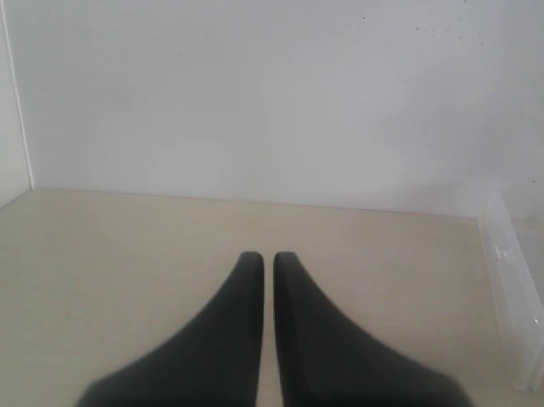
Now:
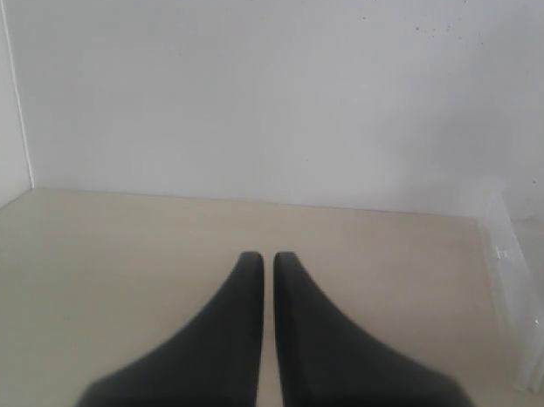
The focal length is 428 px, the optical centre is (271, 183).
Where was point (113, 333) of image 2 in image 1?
[114, 333]
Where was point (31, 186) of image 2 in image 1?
[31, 186]
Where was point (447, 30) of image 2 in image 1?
[447, 30]
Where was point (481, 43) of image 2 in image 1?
[481, 43]
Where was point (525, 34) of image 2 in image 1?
[525, 34]
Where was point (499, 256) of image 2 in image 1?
[498, 256]
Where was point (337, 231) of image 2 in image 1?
[337, 231]
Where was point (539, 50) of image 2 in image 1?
[539, 51]
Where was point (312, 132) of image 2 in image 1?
[312, 132]
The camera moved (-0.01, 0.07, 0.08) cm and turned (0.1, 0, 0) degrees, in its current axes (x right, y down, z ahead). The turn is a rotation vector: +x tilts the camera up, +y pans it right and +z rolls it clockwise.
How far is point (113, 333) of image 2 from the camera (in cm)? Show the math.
In image 1: (114, 333)
Lens distortion: small
With the camera's turn undone = (114, 333) rotated by (-0.1, 0, 0) degrees = (114, 334)
Shift in x = 114 - 113 = 1 px, too small to triangulate
Estimated depth ≈ 41.1 cm
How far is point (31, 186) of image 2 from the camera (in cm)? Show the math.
In image 1: (31, 186)
Lens distortion: small
With the camera's turn undone = (31, 186) rotated by (-0.1, 0, 0) degrees = (31, 187)
Shift in y = 187 - 186 = 1 px, too small to triangulate
Estimated depth ≈ 70.5 cm
